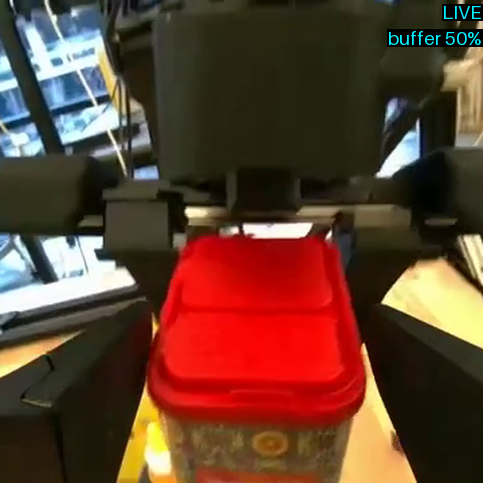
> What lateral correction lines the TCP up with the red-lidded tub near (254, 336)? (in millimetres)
2 mm left
